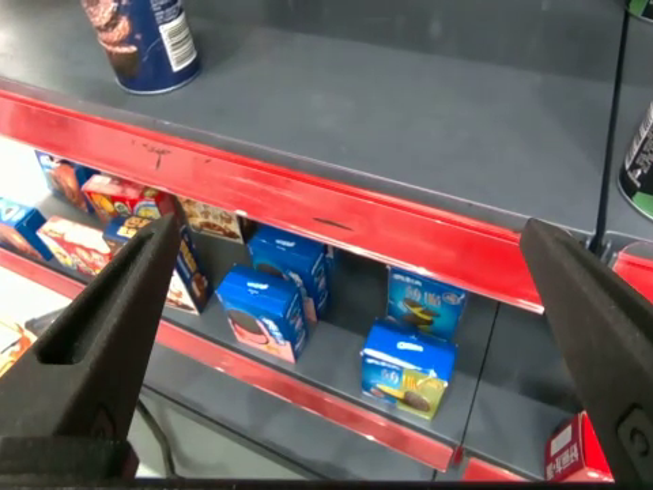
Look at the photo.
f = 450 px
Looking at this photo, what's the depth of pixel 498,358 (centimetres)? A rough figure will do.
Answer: 60 centimetres.
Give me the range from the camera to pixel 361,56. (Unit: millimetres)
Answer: 337 millimetres.
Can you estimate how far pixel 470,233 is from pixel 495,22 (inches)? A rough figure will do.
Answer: 8 inches.
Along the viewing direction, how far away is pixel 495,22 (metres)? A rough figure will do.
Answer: 0.35 metres.
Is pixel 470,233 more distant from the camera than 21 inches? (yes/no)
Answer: No.
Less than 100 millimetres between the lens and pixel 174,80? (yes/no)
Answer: No.
